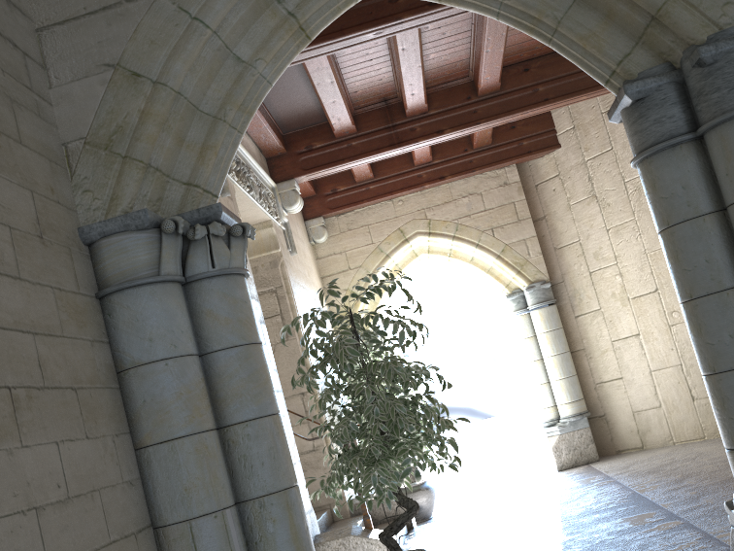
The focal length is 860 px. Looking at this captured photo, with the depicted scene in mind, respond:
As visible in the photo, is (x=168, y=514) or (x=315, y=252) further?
(x=315, y=252)

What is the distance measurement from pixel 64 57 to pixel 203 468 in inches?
52.2

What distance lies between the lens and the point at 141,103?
2646mm

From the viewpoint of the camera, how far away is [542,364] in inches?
324

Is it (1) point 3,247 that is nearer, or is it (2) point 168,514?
(1) point 3,247

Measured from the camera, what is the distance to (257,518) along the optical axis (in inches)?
101

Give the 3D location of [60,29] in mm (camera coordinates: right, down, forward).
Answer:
(-944, -756, 2698)

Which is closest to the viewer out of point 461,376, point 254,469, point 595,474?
point 254,469

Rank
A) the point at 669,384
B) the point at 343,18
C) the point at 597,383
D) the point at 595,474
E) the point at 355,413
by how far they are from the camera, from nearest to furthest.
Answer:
the point at 355,413 → the point at 343,18 → the point at 595,474 → the point at 669,384 → the point at 597,383

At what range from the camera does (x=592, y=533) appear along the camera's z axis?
15.7 ft

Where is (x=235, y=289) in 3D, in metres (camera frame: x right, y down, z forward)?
(-0.42, 0.04, 2.73)

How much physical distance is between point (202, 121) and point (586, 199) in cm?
589

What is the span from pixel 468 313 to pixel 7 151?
817 centimetres

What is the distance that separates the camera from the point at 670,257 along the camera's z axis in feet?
8.70

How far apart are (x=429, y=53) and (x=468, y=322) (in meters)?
4.49

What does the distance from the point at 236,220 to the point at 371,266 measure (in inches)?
218

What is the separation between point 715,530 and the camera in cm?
411

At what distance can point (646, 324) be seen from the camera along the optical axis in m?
7.72

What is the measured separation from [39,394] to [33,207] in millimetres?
548

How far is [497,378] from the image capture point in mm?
9969

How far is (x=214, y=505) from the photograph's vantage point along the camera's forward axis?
97.1 inches

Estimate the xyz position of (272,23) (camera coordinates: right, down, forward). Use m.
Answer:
(-0.30, -0.81, 2.80)

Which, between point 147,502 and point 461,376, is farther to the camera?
point 461,376
